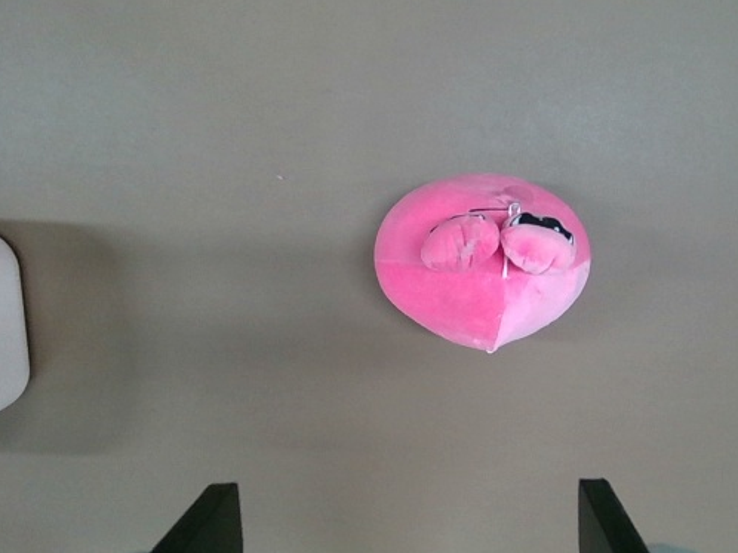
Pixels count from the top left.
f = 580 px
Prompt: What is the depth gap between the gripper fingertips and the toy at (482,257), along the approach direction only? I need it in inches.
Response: Around 9.8 in forward.

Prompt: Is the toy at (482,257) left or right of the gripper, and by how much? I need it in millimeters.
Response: Looks like 37 mm to the right.

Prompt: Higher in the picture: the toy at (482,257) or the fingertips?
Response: The toy at (482,257) is higher in the picture.

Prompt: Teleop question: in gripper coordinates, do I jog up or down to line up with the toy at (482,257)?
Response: Move the gripper up.

